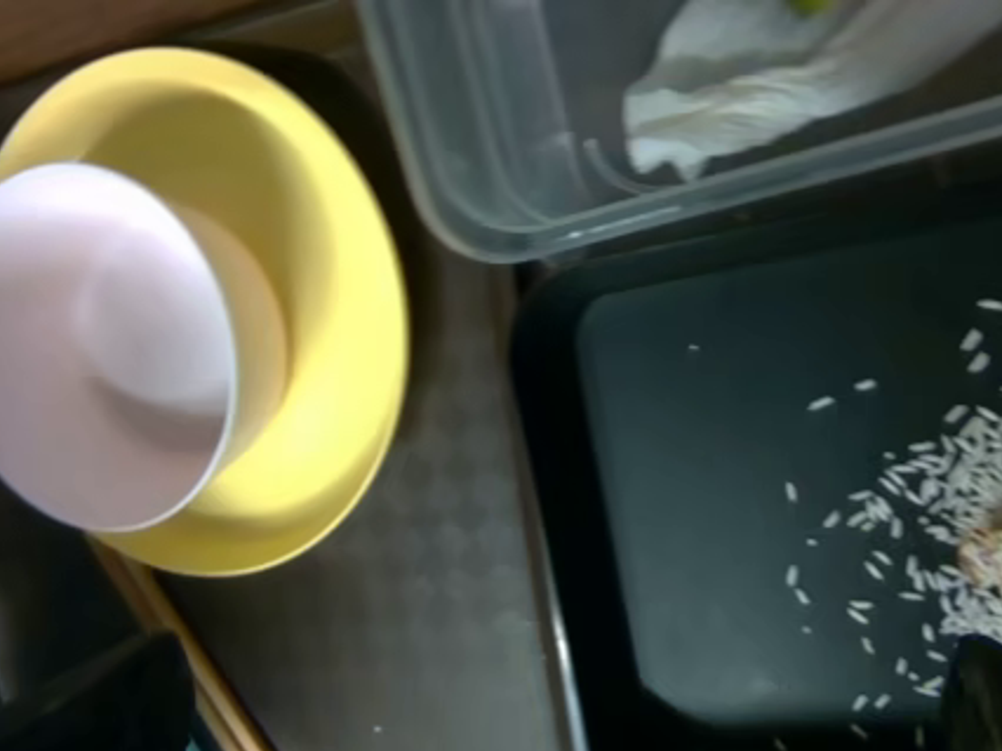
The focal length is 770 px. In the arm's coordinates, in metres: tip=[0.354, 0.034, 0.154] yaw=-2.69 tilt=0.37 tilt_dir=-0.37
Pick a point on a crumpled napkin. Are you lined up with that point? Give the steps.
Crumpled napkin: pixel (756, 85)
Where the gripper would land: (686, 452)
Gap right in the image ≈ 0.017 m
Gap up in the image ≈ 0.107 m
Image right, in the arm's axes = (cos(yaw), sin(yaw)) = (cos(-2.69), sin(-2.69)) = (-0.900, -0.436)
Image up, in the arm's axes = (-sin(yaw), cos(yaw)) = (0.436, -0.900)
Move = gap right × image right + gap up × image up = 0.017 × (-0.900, -0.436) + 0.107 × (0.436, -0.900) = (0.031, -0.104) m
Target = tip + move = (0.354, 0.034) + (0.031, -0.104) = (0.385, -0.070) m
Length of the move = √(0.031² + (-0.104)²) = 0.109 m
Lined up (within 0.02 m)? 0.109 ≥ 0.02, so no
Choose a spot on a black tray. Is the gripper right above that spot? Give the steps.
Black tray: pixel (706, 472)
Where the gripper would land: (686, 452)
Gap right in the image ≈ 0.007 m
Gap up in the image ≈ -0.006 m
Image right, in the arm's axes = (cos(yaw), sin(yaw)) = (cos(-2.69), sin(-2.69)) = (-0.900, -0.436)
Image up, in the arm's axes = (-sin(yaw), cos(yaw)) = (0.436, -0.900)
Move = gap right × image right + gap up × image up = 0.007 × (-0.900, -0.436) + (-0.006) × (0.436, -0.900) = (-0.009, 0.002) m
Target = tip + move = (0.354, 0.034) + (-0.009, 0.002) = (0.345, 0.036) m
Length of the move = √((-0.009)² + 0.002²) = 0.009 m
Lined up (within 0.02 m)? 0.009 < 0.02, so yes
